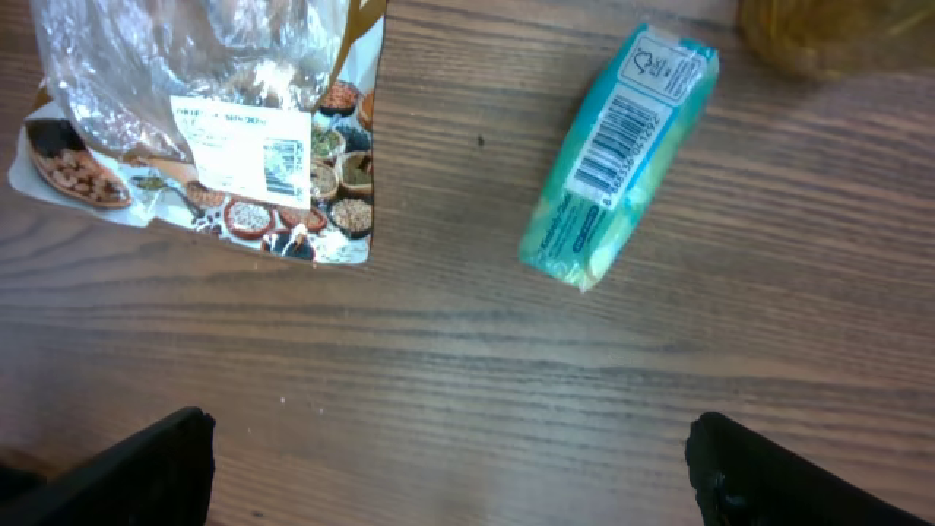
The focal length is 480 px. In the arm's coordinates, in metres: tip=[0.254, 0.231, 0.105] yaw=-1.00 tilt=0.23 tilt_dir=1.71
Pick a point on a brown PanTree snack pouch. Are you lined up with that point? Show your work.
Brown PanTree snack pouch: pixel (199, 130)
Spot straight below the gripper: (522, 256)
Gap right in the picture ≈ -0.123 m
Gap up in the picture ≈ 0.051 m
Picture right, in the arm's axes = (cos(yaw), sin(yaw)) = (cos(-1.00), sin(-1.00)) = (0.540, -0.841)
Picture up, in the arm's axes = (-sin(yaw), cos(yaw)) = (0.841, 0.540)
Move = gap right · picture right + gap up · picture up = -0.123 · (0.540, -0.841) + 0.051 · (0.841, 0.540) = (-0.024, 0.131) m
Target = tip + move = (0.254, 0.231) + (-0.024, 0.131) = (0.230, 0.362) m
Length of the move = √((-0.024)² + 0.131²) = 0.133 m
Lined up (within 0.02 m)? 0.133 ≥ 0.02, so no
